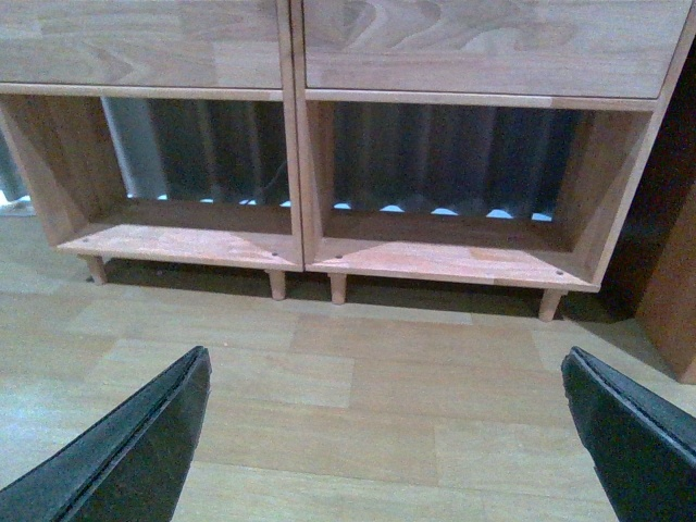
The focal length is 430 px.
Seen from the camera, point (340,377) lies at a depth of 0.83 metres.
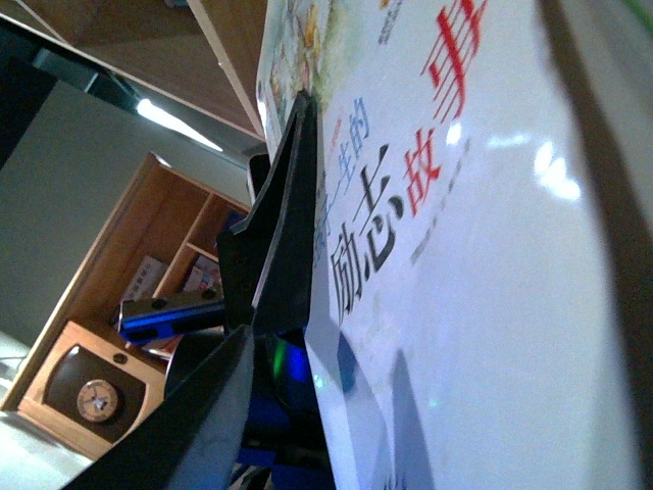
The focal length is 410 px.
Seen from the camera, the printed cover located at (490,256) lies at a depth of 0.07 metres.
